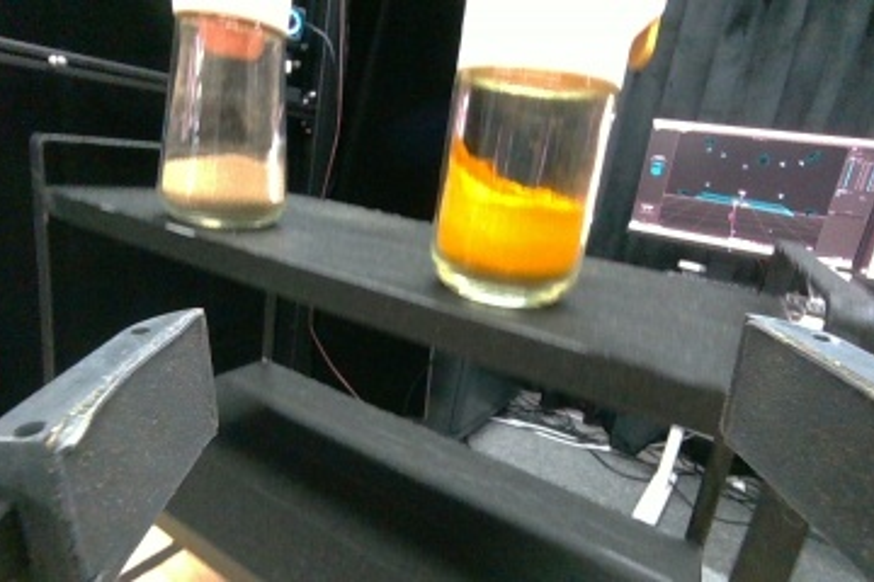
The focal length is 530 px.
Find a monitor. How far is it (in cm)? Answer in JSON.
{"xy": [744, 187], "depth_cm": 174.3}
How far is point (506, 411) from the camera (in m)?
2.527
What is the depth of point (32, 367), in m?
0.982
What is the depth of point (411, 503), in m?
0.475
